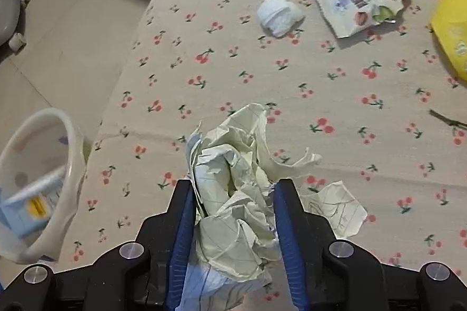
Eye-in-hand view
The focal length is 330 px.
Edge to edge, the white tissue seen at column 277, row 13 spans 3.5 cm.
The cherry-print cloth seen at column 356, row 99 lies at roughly 24.5 cm from the camera.
